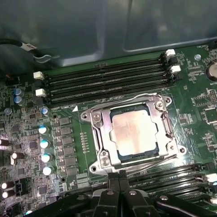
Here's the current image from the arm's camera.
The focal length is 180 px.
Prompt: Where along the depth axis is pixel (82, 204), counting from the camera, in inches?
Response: Somewhere near 3.9 in.

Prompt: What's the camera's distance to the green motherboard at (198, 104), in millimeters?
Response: The camera is 203 mm from the green motherboard at (198, 104).

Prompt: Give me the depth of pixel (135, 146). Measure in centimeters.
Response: About 18.1 cm.

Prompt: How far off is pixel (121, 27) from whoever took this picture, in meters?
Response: It's 0.168 m away.

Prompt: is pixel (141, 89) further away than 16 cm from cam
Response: yep

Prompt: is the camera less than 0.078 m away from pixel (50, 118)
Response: nope

